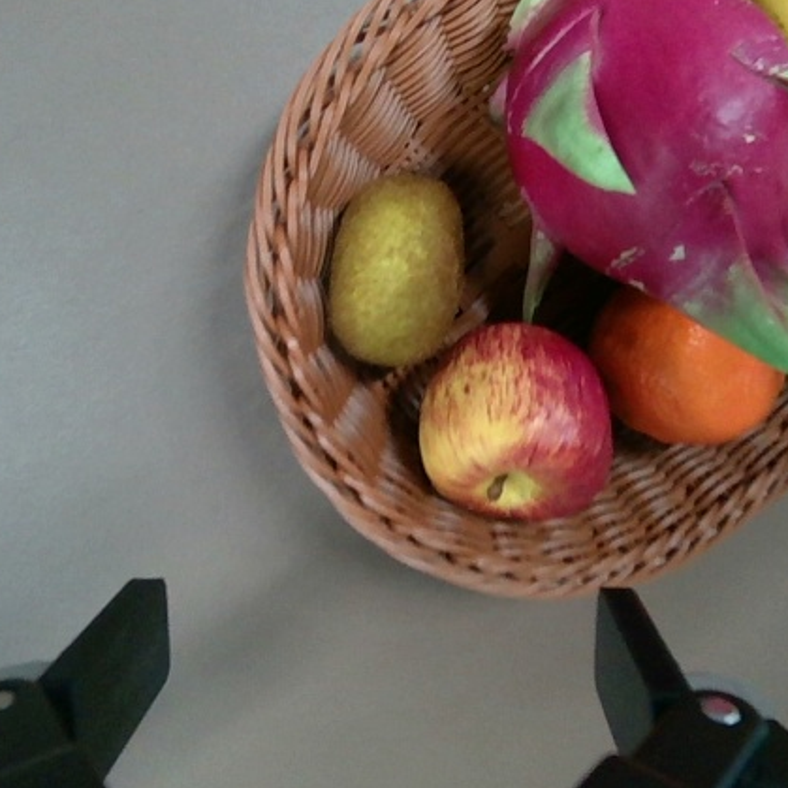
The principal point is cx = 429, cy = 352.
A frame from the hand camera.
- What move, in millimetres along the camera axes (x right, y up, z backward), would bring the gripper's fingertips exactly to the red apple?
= (39, 39, -82)
